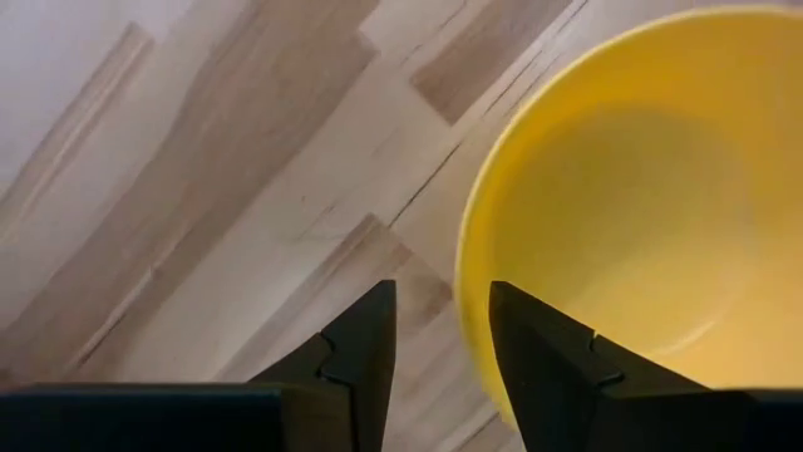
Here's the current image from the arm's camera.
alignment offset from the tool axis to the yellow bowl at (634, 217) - 7.1 cm right / 1.1 cm up
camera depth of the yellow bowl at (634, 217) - 14.2 cm
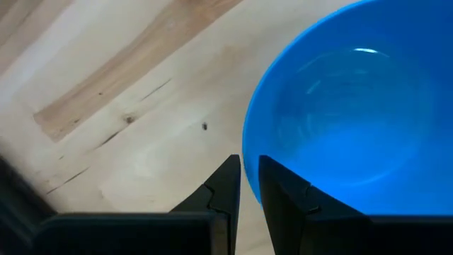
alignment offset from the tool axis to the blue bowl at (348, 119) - 6.2 cm right / 1.5 cm up
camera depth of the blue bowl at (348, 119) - 13.8 cm
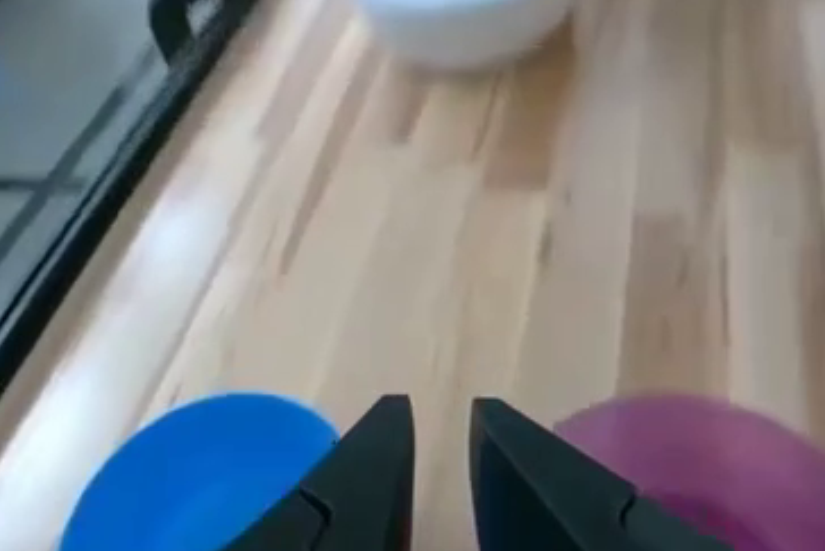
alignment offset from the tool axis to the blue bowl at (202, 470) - 9.1 cm left / 12.4 cm down
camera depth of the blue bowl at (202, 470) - 33.5 cm
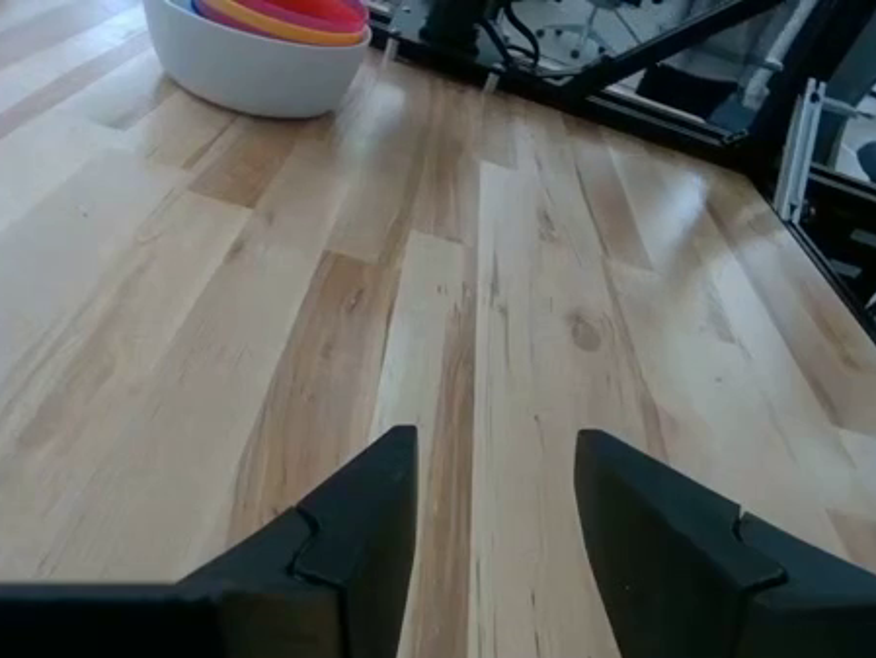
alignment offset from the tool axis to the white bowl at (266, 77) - 13.1 cm left / 9.0 cm up
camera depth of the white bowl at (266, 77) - 41.8 cm
